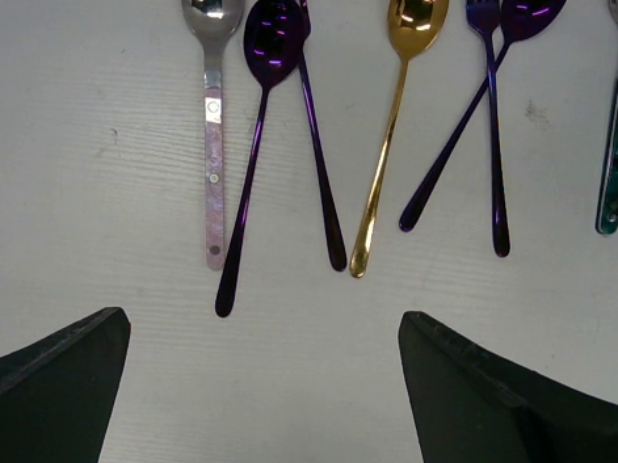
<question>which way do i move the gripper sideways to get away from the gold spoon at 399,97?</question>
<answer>Left.</answer>
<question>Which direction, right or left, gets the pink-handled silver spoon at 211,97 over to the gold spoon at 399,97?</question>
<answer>Right.</answer>
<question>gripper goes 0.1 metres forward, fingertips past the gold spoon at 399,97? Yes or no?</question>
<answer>No.</answer>
